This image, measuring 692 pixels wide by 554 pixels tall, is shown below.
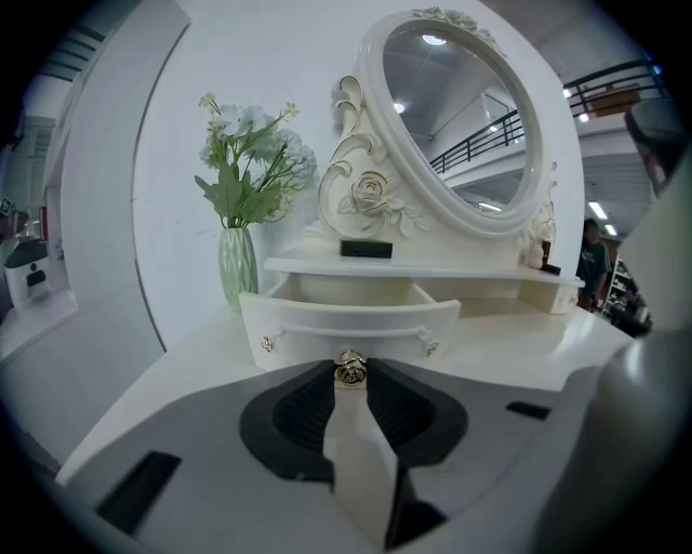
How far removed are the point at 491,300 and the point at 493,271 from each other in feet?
0.624

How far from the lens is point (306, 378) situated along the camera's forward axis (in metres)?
0.075

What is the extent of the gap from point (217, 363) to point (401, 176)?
36.9cm

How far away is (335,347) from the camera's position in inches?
4.31

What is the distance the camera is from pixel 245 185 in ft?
0.620

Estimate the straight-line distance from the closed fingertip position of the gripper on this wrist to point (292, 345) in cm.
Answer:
4.9

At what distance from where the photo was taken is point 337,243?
278mm

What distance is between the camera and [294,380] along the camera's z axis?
71mm

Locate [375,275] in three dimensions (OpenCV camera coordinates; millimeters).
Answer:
(27, -3, 158)

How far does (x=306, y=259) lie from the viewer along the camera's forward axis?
16.5 cm

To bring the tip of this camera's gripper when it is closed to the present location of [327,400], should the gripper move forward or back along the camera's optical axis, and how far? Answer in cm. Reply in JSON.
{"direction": "back", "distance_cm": 2.5}

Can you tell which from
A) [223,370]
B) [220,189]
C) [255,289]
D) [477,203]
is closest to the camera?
[223,370]

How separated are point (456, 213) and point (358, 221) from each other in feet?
0.607

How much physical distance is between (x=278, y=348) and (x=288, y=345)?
1.0cm

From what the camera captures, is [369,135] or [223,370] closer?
[223,370]

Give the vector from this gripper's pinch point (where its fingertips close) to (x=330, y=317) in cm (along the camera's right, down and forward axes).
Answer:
(-2.0, -2.7, -0.4)

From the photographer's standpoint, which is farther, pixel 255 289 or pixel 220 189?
pixel 255 289

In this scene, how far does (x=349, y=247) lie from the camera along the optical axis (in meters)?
0.190

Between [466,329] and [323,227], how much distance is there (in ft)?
0.927

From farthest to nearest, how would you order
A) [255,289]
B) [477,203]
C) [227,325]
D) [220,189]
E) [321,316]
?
[477,203] > [255,289] > [227,325] > [220,189] > [321,316]

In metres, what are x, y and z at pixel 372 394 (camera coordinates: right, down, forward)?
(0.016, 0.076, 0.093)

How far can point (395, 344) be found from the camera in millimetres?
112

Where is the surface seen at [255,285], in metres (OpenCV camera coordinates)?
(-0.138, 0.010, 0.224)

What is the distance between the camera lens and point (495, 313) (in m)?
0.250

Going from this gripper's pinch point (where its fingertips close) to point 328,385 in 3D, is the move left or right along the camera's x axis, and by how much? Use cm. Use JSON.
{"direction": "left", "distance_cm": 2.0}

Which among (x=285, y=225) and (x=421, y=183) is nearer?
(x=421, y=183)

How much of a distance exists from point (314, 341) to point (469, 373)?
167 mm
